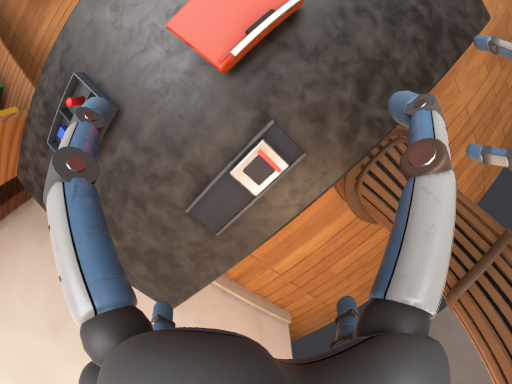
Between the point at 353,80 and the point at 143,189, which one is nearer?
the point at 353,80

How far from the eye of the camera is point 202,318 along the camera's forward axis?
1259 mm

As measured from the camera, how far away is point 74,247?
45mm

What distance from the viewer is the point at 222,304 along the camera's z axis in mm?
1490

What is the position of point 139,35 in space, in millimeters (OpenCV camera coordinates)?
(-227, -305, 300)

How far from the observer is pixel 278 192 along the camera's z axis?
44.6 centimetres

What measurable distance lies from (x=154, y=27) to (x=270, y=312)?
2059 mm

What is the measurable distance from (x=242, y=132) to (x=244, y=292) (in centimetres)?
164.9

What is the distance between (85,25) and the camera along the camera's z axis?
26.8 centimetres

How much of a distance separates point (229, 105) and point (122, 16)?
314 millimetres

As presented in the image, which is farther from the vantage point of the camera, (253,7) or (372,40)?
(372,40)

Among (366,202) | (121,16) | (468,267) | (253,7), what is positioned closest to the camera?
(253,7)

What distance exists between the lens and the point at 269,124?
1.217 ft

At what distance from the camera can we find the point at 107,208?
0.462m

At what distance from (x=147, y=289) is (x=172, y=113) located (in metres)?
0.549

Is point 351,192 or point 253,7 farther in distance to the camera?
point 351,192

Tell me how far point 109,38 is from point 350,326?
595 millimetres

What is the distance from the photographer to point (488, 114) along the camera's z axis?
1.054 meters

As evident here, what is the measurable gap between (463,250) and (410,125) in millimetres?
861

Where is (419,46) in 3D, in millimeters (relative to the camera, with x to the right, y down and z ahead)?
(357, -317, 298)

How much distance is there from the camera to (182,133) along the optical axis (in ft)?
1.281

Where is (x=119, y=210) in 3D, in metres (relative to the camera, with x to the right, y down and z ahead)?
(-0.340, 0.046, 0.464)

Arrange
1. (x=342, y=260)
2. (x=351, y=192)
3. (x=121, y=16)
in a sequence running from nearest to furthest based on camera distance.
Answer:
(x=121, y=16)
(x=351, y=192)
(x=342, y=260)
